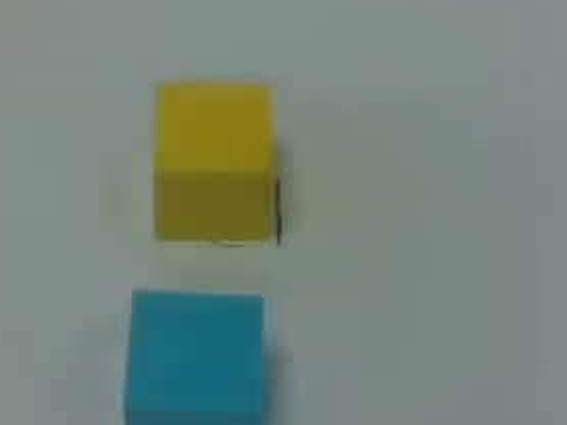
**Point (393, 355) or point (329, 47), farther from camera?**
point (329, 47)

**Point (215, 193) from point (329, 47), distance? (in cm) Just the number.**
9.5

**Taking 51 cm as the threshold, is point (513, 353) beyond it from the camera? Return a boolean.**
false

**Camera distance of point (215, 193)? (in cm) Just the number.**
34.5

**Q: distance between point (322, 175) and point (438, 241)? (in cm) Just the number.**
4.2

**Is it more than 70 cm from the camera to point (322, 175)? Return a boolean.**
false

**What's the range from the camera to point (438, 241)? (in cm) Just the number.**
36.8

